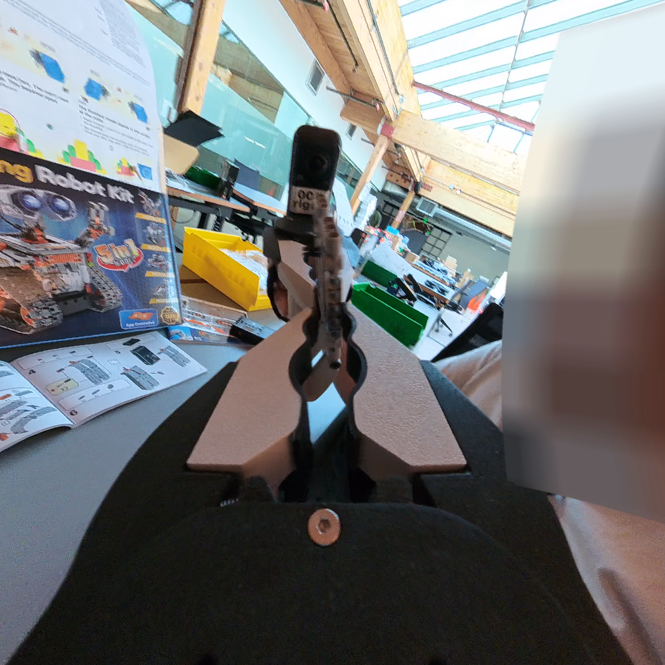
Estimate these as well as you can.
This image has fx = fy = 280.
**Depth estimate for the spot at pixel (47, 443), please. Report lengths in centimetres. Return JSON.**
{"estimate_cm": 27.8}

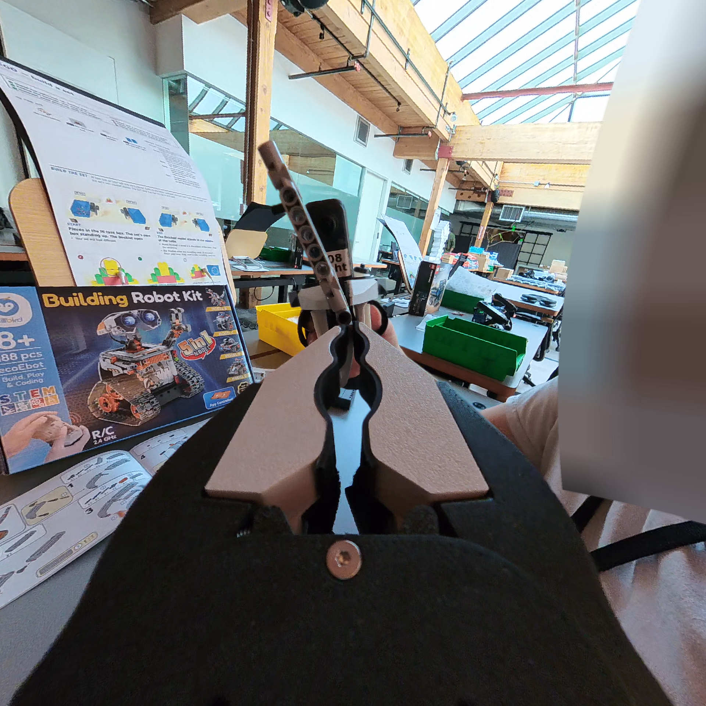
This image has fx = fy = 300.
**Depth estimate for the spot at pixel (243, 303), please. Report lengths in centimetres. Return JSON.**
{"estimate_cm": 356.8}

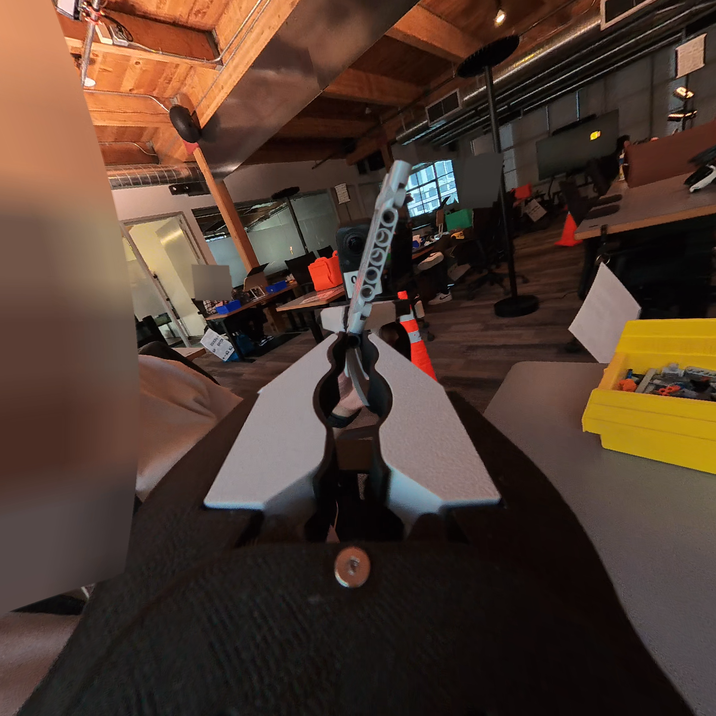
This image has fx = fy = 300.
**Depth estimate for the spot at pixel (119, 105), please. Report lengths in centimetres. Return JSON.**
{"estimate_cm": 363.6}

